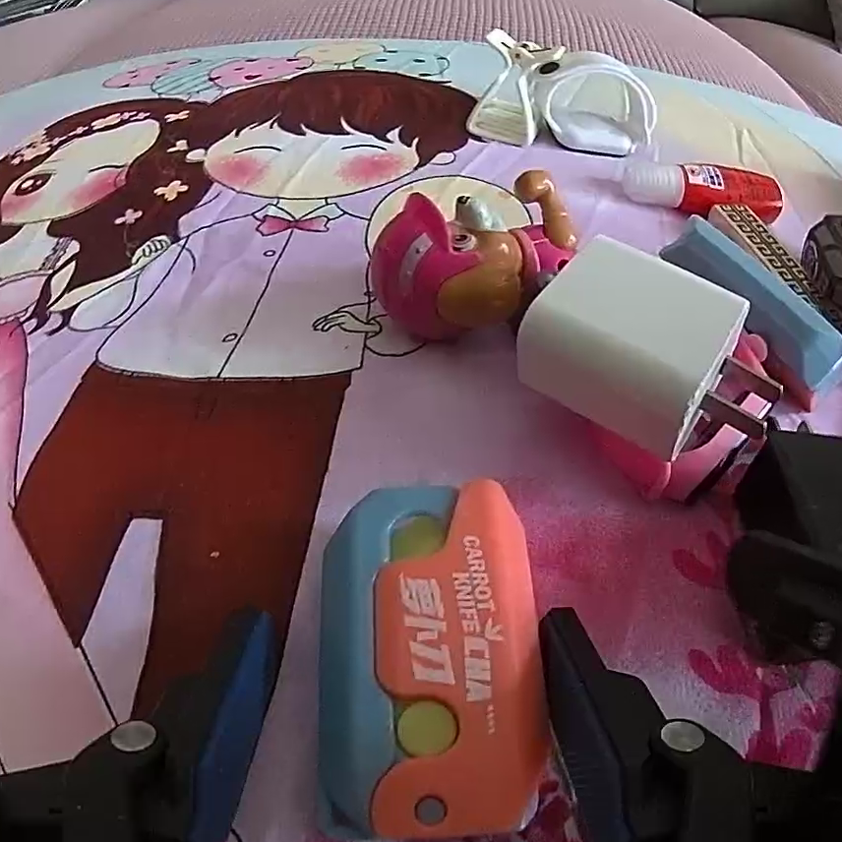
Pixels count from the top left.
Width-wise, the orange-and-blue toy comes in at 3.9 centimetres.
